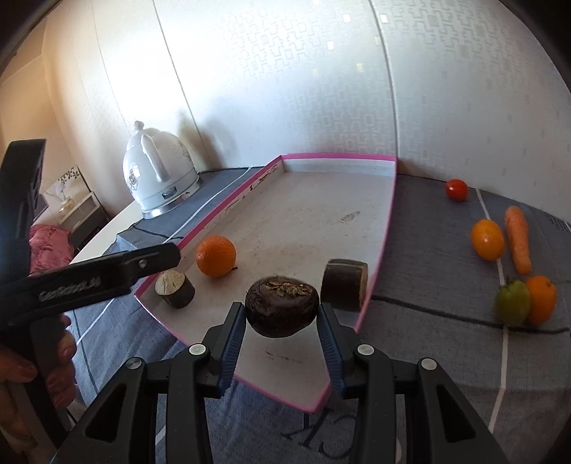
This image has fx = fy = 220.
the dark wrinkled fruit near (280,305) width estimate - 3.9 centimeters.
